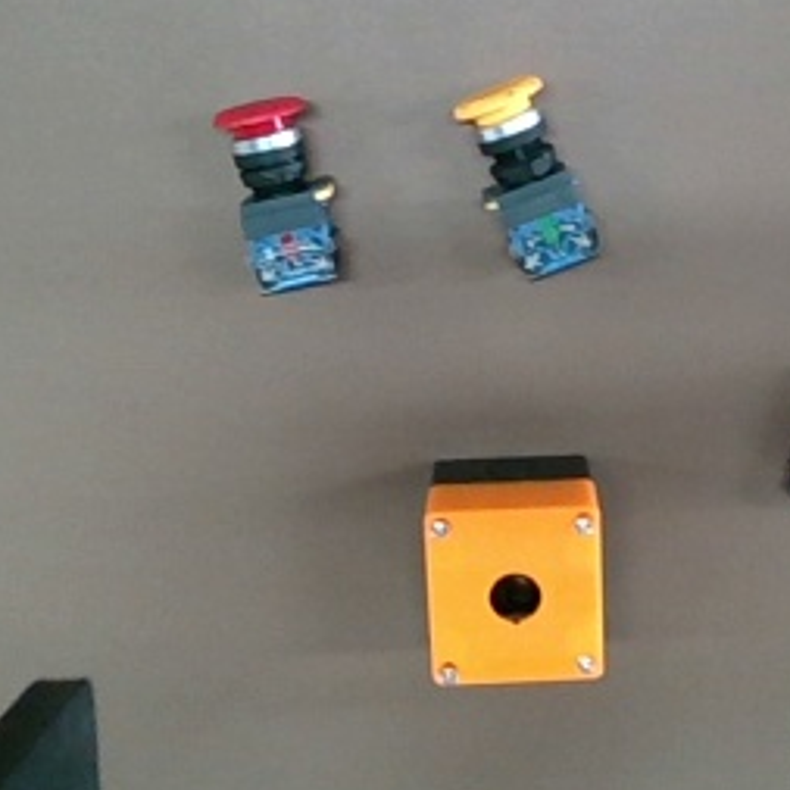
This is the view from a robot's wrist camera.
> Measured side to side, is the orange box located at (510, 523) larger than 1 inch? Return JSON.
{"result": true}
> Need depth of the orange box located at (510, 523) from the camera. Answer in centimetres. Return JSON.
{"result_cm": 49.6}
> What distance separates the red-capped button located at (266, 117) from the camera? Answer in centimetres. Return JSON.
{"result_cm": 48.9}
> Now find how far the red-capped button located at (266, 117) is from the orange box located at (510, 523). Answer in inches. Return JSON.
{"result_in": 7.6}
